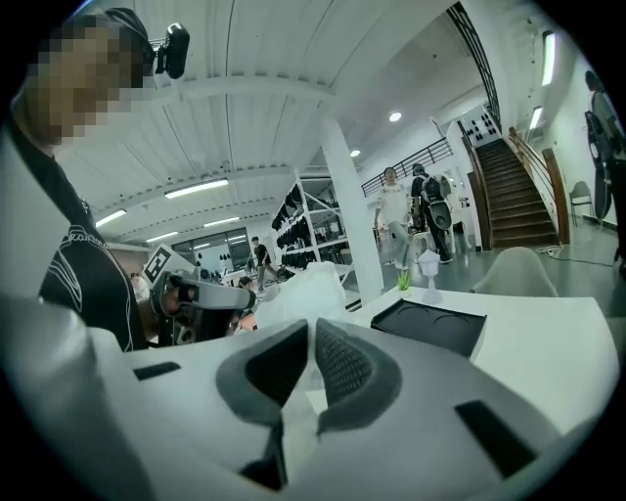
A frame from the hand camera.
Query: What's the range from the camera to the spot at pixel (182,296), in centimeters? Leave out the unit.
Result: 16.1
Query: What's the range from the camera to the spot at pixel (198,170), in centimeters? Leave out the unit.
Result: 209.8
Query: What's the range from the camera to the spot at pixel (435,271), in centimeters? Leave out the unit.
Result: 40.9
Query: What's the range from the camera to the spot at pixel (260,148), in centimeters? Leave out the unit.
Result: 216.3
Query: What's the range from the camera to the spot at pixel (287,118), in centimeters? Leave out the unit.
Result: 167.9
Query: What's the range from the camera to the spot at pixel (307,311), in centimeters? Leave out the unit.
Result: 11.0
